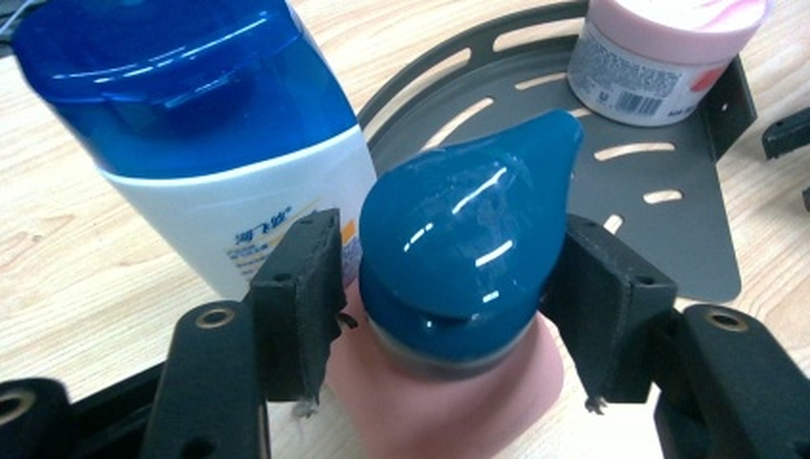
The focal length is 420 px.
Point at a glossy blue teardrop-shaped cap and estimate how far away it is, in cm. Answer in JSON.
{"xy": [463, 217], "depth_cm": 7.7}
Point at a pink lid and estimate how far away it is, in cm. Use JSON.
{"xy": [673, 31], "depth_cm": 22.5}
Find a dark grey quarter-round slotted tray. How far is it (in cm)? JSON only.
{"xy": [507, 81], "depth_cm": 30.8}
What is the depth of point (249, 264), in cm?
9.5
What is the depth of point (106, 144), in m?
0.070
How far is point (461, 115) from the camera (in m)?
0.290
